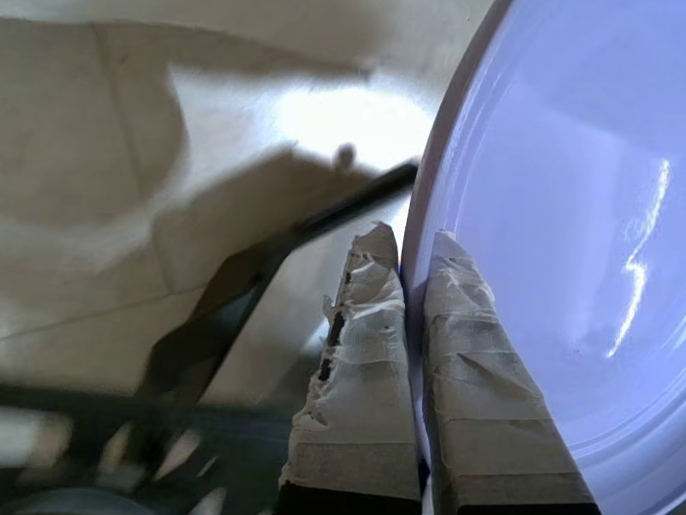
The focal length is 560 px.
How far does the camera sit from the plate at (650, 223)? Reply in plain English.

182 millimeters, roughly.

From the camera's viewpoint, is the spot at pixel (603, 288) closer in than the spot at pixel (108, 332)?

yes

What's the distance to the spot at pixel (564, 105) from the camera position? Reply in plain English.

155 millimeters or so.

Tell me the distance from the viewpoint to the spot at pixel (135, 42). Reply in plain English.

Maybe 574 millimeters.

